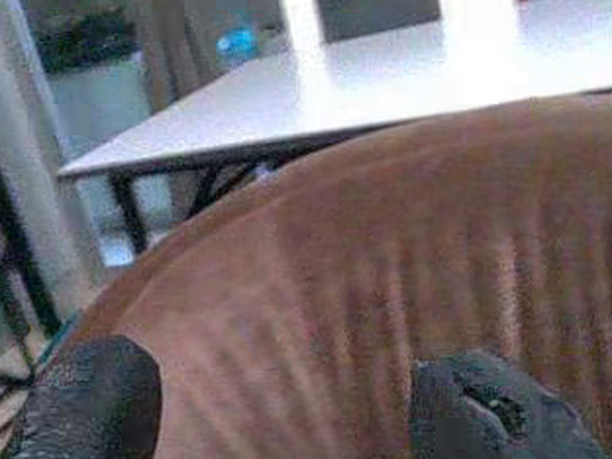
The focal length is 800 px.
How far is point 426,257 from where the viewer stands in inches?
29.46

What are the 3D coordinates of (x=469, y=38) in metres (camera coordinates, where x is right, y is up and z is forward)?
(0.235, 0.275, 1.234)

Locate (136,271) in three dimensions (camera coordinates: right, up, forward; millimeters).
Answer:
(-170, -42, 789)

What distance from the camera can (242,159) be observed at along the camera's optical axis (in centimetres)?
99.3

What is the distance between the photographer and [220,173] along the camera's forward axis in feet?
3.869

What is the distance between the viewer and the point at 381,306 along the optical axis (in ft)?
2.473

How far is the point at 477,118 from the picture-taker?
0.806 meters

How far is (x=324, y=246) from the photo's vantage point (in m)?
0.777

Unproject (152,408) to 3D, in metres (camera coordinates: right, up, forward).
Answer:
(-0.017, -0.019, 0.083)

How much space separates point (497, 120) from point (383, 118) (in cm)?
16.6

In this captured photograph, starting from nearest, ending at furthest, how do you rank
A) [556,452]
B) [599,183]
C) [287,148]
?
[556,452] → [599,183] → [287,148]

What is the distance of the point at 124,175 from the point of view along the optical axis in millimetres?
1105

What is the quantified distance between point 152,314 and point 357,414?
0.218 metres

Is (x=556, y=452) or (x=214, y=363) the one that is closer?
(x=556, y=452)

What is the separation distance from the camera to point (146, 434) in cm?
8.0

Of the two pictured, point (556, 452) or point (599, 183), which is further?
point (599, 183)

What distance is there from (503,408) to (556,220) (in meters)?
0.662

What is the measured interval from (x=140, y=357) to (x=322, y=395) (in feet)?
2.254

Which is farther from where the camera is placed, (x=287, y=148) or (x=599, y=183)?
(x=287, y=148)

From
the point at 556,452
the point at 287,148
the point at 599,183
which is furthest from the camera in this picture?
the point at 287,148

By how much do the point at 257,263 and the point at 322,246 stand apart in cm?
6.4

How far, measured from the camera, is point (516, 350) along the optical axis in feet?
2.338
